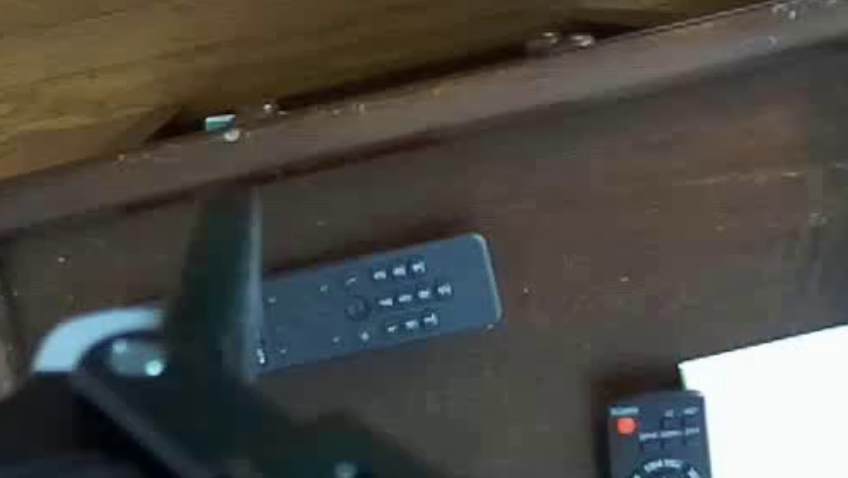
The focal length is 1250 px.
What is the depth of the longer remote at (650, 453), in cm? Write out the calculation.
Actual size ≈ 5.3 cm
Edges: (599, 457), (708, 450)
Size in pixels = √((708 - 599)² + (457 - 450)²) = 109 px
Depth = focal length × actual size / size in pixels = 1250 × 5.3 / 109 = 60.8 cm
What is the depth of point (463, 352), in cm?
62.7
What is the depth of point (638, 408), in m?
0.608
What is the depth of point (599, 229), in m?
0.623
